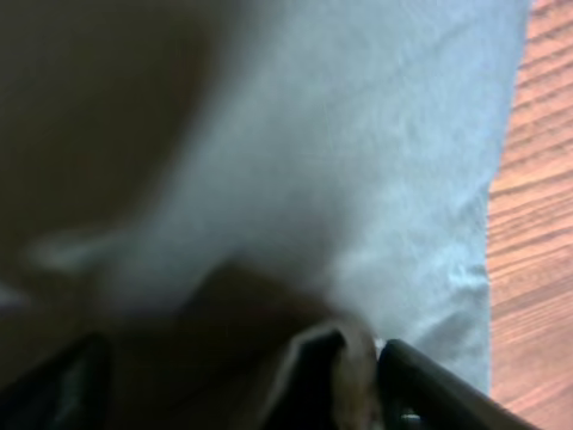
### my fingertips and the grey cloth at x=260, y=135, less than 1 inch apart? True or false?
False

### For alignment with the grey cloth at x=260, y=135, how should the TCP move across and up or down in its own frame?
Right by 0.5 cm, then up by 4.4 cm

